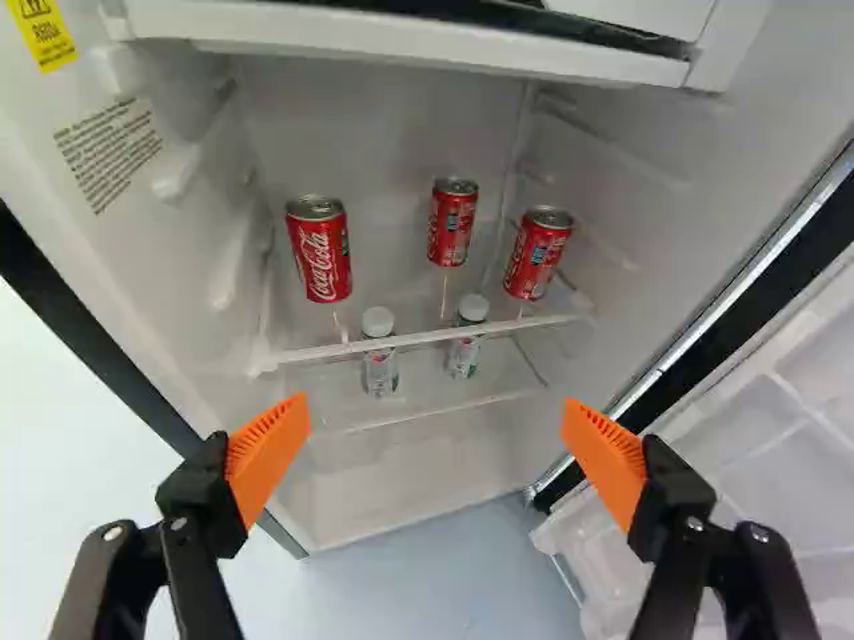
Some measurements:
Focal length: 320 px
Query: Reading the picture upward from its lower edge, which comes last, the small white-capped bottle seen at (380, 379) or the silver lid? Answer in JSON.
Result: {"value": "the silver lid"}
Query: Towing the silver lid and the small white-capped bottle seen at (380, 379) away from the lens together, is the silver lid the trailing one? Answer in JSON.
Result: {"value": "yes"}
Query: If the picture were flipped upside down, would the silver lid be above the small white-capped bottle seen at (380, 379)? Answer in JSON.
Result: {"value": "no"}
